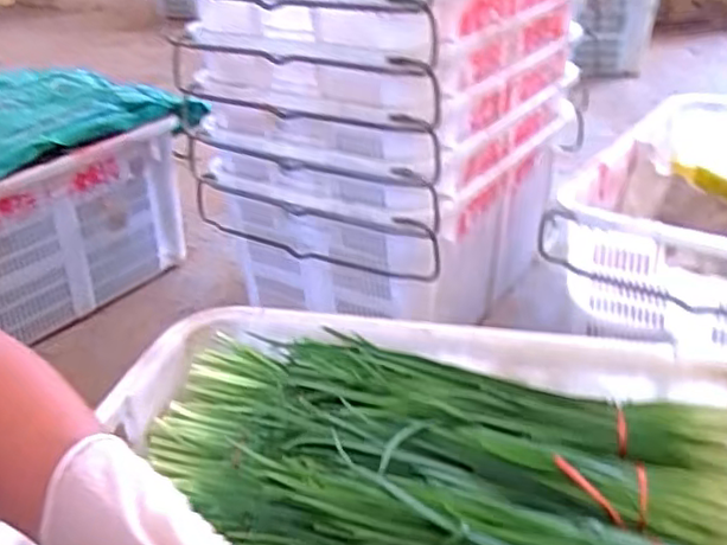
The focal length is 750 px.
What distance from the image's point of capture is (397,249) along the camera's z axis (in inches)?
44.36

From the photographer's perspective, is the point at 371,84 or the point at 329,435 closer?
the point at 329,435

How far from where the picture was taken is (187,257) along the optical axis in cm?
163.7

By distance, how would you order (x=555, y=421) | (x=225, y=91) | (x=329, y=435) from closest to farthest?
(x=329, y=435)
(x=555, y=421)
(x=225, y=91)

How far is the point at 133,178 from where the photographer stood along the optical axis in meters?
1.43

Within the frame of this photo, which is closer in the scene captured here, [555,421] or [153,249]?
[555,421]

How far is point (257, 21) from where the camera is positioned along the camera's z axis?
1048mm

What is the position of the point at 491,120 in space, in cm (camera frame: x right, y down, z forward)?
(20.1, -23.8, 118.7)

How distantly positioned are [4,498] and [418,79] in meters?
0.73

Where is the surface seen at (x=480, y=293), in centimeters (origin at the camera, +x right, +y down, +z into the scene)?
(21.1, 3.8, 135.0)

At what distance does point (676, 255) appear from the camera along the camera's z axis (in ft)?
3.37

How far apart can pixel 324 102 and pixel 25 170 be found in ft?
1.72

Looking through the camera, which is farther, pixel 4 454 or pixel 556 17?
pixel 556 17

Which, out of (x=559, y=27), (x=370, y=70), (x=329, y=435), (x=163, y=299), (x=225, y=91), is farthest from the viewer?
(x=163, y=299)

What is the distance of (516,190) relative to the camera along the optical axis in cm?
133.1

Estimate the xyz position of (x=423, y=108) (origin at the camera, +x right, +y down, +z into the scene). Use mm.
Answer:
(81, -220, 1018)

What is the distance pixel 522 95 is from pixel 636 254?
0.35 meters

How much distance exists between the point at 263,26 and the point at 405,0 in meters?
0.23

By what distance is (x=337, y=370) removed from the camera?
0.81 m

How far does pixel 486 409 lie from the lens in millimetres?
777

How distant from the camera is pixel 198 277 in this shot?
1.57m

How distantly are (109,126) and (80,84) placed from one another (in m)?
0.17

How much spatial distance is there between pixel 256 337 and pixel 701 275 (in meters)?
0.61
